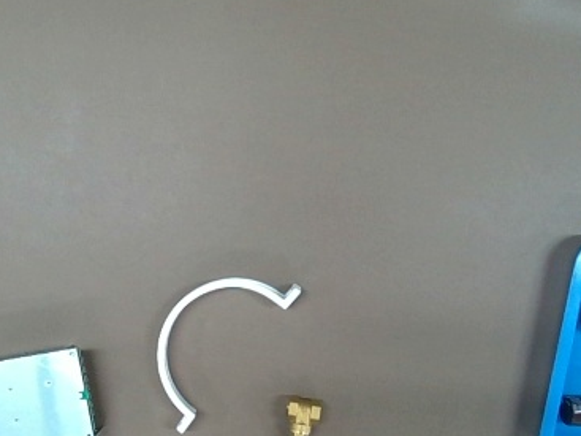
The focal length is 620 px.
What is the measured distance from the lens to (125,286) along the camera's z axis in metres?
0.65

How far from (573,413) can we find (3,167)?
2.133 feet

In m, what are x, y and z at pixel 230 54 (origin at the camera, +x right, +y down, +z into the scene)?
(-0.065, -0.172, 0.665)

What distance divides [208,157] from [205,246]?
95 millimetres

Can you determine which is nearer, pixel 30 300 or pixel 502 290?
pixel 30 300

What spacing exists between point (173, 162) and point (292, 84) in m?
0.15

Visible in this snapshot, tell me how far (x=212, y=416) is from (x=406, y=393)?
210 millimetres

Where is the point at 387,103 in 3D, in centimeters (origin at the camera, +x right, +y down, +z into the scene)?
(10.0, -11.9, 67.6)

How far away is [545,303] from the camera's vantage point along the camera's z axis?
26.84 inches

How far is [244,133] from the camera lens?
66.2 cm

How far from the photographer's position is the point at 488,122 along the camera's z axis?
0.68 m

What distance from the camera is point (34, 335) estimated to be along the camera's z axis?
0.64 meters

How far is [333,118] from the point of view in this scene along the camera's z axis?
67.1cm

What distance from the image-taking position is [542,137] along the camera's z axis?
2.257 feet

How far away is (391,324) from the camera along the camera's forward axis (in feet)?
2.19

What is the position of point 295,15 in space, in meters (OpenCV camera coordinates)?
(0.003, -0.213, 0.672)

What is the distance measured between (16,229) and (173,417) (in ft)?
0.87

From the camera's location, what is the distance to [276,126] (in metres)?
0.67

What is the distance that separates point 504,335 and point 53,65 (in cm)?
56.4
